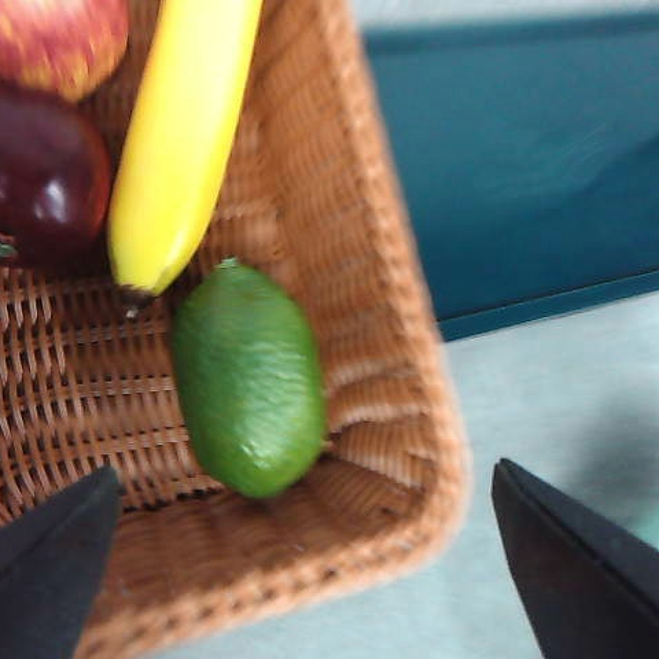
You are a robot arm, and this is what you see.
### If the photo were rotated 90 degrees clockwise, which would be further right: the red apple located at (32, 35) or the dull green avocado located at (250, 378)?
the red apple

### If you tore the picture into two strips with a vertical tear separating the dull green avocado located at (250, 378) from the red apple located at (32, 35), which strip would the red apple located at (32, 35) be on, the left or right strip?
left

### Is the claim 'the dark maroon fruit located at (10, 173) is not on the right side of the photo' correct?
yes

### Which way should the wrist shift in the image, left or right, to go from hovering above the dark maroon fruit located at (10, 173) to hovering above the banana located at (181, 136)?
right

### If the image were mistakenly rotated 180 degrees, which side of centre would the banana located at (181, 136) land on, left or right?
right

